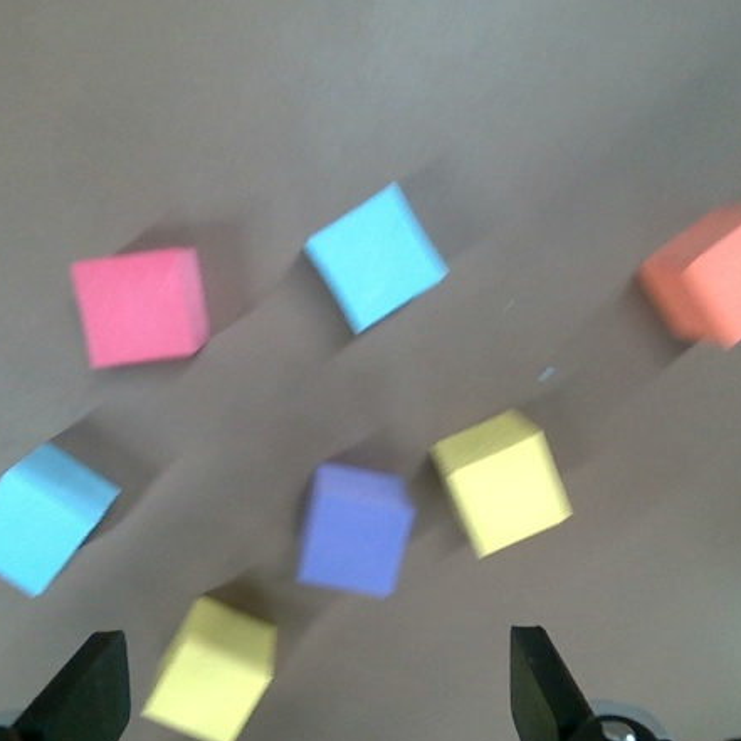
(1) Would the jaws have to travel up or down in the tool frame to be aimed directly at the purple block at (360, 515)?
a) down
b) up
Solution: a)
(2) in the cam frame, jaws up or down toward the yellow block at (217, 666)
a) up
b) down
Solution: b)
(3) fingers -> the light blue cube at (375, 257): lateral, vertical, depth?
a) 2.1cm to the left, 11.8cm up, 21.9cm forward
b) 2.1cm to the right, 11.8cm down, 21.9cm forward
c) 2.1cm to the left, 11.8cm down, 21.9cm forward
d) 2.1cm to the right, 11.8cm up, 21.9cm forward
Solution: d)
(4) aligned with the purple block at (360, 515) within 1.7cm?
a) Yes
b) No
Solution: b)
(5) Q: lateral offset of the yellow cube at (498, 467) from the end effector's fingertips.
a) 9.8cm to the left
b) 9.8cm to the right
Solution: b)
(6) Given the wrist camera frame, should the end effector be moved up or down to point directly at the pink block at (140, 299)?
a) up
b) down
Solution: a)
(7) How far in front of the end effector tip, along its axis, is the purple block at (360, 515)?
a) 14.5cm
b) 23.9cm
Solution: b)
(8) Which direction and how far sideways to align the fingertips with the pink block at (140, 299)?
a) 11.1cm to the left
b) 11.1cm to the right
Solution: a)
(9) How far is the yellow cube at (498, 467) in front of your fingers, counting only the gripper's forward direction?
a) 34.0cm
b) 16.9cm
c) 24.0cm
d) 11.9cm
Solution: c)
